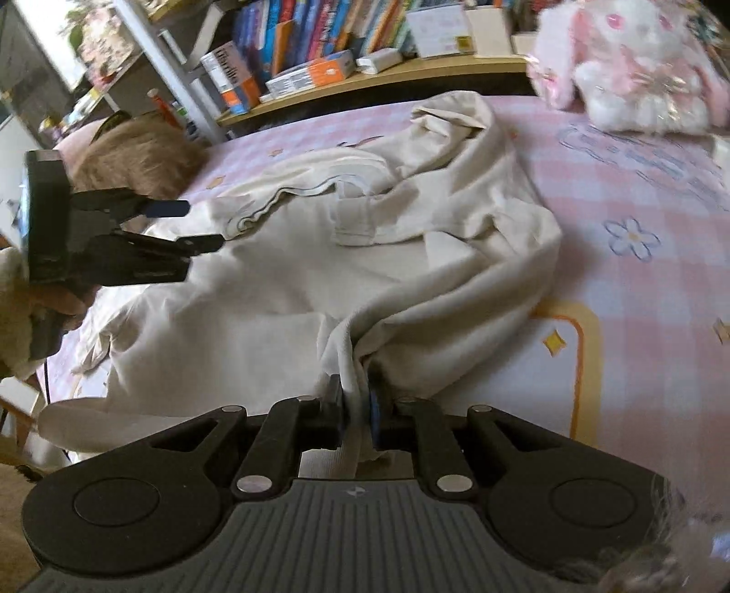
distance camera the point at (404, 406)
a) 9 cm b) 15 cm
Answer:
a) 9 cm
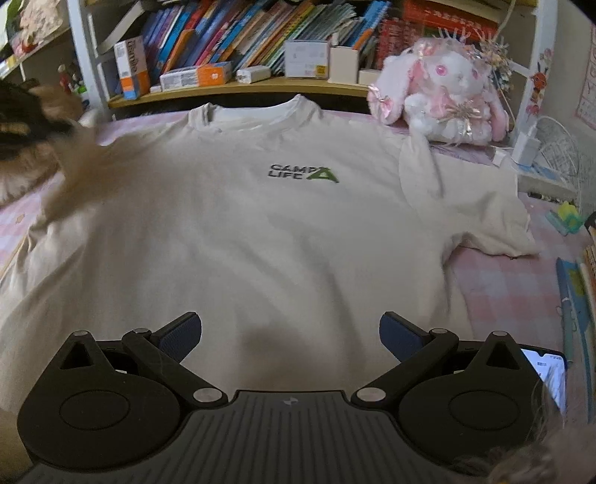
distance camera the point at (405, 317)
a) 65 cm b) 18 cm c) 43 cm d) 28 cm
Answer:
b) 18 cm
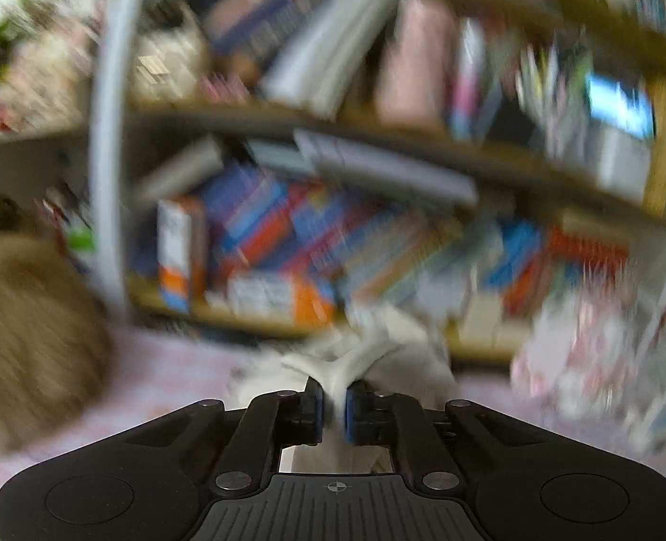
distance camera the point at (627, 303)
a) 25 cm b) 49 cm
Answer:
b) 49 cm
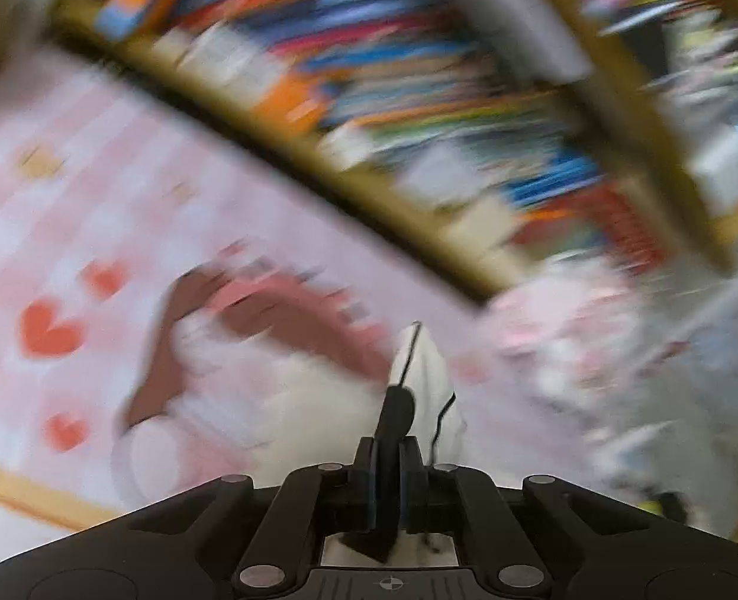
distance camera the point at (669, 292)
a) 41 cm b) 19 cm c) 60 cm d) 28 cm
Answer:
c) 60 cm
